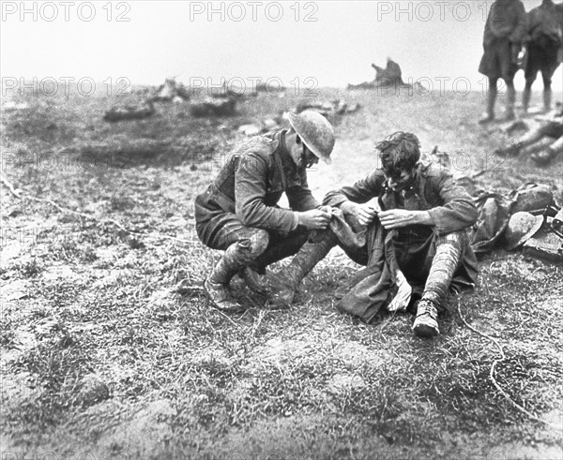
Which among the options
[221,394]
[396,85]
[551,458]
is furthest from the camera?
[396,85]

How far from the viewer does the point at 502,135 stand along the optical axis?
10523mm

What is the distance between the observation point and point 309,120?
415 cm

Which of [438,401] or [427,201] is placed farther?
[427,201]

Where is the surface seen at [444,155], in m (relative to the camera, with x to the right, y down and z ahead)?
(2.28, -1.05, 7.67)

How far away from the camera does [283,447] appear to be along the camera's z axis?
2859mm

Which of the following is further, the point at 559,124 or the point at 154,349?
the point at 559,124

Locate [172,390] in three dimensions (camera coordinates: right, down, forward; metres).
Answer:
(-0.67, 0.98, 3.34)

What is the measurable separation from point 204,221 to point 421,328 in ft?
6.44

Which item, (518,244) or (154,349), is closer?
(154,349)

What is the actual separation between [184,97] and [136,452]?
11.5m

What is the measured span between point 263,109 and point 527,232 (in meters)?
8.25

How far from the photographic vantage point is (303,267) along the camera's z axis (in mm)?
4531

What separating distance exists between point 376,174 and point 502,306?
1.49 meters

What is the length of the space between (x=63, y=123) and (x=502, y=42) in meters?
9.12

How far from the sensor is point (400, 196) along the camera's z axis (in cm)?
448

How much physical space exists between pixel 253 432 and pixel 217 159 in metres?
7.85

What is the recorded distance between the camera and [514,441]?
2.88 meters

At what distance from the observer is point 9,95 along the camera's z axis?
500 inches

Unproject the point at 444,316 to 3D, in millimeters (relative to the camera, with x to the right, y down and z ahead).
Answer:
(1242, 659, 4172)

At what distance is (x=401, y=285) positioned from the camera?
13.9 ft

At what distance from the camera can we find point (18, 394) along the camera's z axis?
3285 mm

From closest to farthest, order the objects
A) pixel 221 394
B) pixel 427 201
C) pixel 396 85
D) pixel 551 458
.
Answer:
pixel 551 458
pixel 221 394
pixel 427 201
pixel 396 85
